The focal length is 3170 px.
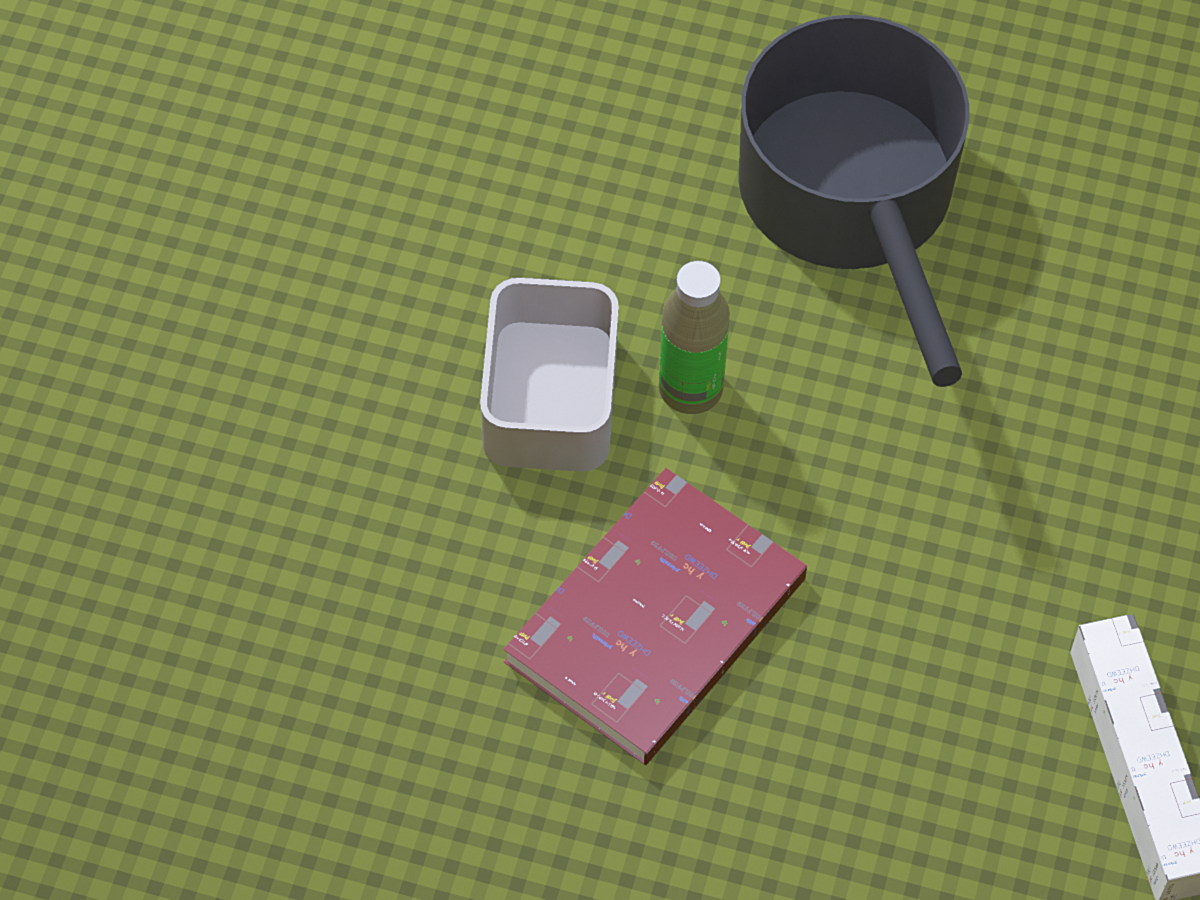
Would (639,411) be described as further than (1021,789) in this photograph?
Yes

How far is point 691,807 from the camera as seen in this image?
2184 millimetres

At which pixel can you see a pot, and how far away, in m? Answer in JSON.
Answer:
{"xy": [857, 155], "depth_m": 2.446}

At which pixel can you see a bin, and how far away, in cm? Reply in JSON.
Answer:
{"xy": [549, 374], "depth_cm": 234.9}

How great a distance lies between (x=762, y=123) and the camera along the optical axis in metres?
2.460

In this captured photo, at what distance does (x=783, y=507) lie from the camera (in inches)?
90.53

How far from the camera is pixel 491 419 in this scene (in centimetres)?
226.6

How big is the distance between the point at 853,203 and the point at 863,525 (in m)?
0.236

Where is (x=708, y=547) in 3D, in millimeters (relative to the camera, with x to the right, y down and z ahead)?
(77, 69, 2258)

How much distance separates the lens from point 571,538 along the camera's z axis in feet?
7.497

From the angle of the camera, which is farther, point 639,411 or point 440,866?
point 639,411

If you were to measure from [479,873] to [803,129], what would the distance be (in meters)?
0.659

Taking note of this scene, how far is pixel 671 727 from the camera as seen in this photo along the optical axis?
2.196 meters

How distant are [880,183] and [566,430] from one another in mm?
351

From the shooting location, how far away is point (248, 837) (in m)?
2.170

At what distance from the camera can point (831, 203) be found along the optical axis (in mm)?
2323

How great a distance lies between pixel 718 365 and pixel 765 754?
0.943 ft

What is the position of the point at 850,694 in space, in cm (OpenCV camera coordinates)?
(17.6, 17.2, 222.7)
